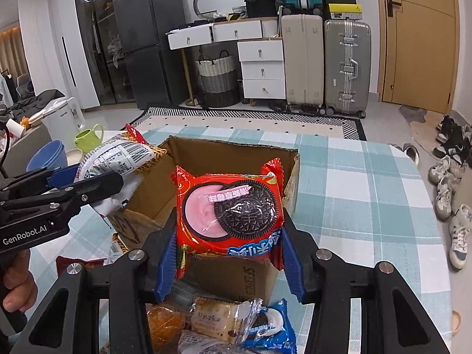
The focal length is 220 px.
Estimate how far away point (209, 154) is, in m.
0.322
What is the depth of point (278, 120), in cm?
169.7
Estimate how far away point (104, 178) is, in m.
0.171
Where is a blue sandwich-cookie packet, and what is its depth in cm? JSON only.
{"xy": [271, 331], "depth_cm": 16.0}
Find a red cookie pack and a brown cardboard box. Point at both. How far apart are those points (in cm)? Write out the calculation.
Red cookie pack: pixel (226, 214), depth ~ 10.1 cm
Brown cardboard box: pixel (236, 278), depth ~ 16.5 cm
Difference in the image plane ~ 7.5 cm
Depth difference = 16.5 - 10.1 = 6.4 cm
Distance = sqrt(difference in the image plane**2 + depth difference**2) = sqrt(7.5**2 + 6.4**2) = 9.9 cm
